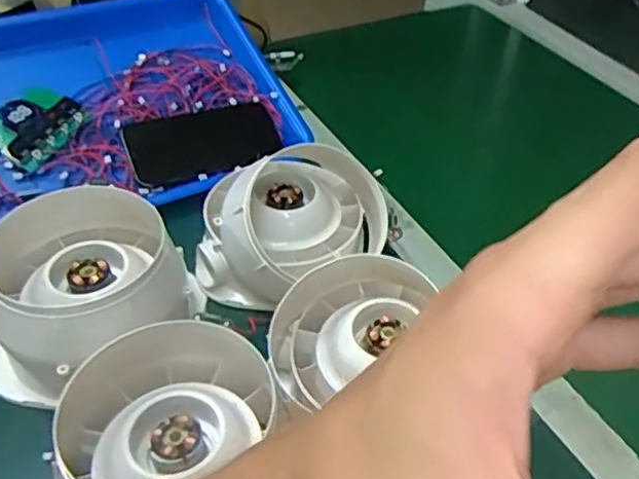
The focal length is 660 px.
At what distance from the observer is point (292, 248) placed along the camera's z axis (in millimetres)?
524

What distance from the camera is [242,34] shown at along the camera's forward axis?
0.739 m

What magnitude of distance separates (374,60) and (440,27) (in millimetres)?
142

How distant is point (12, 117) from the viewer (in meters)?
0.621

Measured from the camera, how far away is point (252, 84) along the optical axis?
71.9 cm

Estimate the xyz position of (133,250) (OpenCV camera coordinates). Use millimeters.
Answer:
(-137, 7, 503)

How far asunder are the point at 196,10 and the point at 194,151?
171mm

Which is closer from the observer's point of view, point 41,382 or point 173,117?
point 41,382

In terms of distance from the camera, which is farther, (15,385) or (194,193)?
(194,193)

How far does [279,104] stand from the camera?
69.1 centimetres

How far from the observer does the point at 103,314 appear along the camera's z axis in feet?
1.383

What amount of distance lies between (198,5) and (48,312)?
0.434 metres

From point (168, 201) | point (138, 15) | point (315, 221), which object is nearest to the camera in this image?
point (315, 221)

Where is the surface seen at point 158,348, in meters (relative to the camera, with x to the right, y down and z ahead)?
(-0.100, 0.068, 0.430)

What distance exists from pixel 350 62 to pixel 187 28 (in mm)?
226

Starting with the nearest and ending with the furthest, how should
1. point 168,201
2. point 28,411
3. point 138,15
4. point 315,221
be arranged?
point 28,411 → point 315,221 → point 168,201 → point 138,15

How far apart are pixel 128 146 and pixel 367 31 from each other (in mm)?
380

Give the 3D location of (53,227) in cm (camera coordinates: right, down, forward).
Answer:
(-19.2, -1.0, 49.9)

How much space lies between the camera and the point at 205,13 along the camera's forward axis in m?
0.726

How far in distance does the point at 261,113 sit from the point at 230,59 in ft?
0.265

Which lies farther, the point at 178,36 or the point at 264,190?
the point at 178,36

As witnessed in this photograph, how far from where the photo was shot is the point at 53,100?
2.087ft

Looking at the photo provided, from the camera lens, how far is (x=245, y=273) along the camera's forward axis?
0.534 meters
